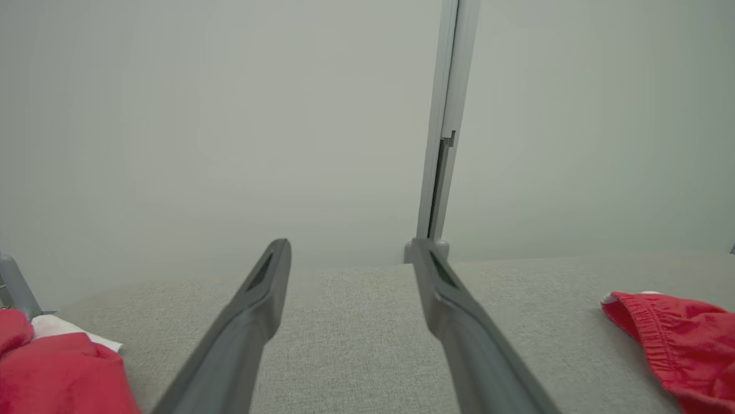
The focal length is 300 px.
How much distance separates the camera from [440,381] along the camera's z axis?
9.35 inches

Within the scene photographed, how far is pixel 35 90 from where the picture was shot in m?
0.530

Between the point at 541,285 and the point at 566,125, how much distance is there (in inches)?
19.04

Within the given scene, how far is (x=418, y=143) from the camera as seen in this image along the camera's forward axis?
0.675m

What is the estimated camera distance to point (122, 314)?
1.033ft

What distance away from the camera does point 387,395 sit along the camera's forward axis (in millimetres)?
226

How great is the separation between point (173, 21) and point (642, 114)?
39.36 inches

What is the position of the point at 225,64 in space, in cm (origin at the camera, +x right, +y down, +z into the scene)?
(-26.4, -26.5, 56.8)

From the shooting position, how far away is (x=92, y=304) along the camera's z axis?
33.8 centimetres

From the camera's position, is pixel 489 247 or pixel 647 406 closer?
pixel 647 406

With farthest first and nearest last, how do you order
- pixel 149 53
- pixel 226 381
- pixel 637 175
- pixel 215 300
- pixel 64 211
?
pixel 637 175 → pixel 64 211 → pixel 149 53 → pixel 215 300 → pixel 226 381

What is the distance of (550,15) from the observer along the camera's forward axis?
0.609 metres

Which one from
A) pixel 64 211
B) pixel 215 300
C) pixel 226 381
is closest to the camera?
pixel 226 381

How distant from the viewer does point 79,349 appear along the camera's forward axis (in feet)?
0.663

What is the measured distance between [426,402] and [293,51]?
1.944 feet

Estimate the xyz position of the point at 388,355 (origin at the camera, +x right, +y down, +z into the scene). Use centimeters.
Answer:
(1.9, 13.2, 26.3)

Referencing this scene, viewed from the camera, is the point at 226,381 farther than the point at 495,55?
No

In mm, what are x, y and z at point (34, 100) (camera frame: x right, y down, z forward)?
(-628, -204, 536)

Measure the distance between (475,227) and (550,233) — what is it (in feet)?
0.705

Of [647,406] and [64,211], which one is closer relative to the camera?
[647,406]

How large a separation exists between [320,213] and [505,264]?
0.408m

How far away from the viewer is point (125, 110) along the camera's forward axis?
569mm

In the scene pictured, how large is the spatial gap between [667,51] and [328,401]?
94.6 cm
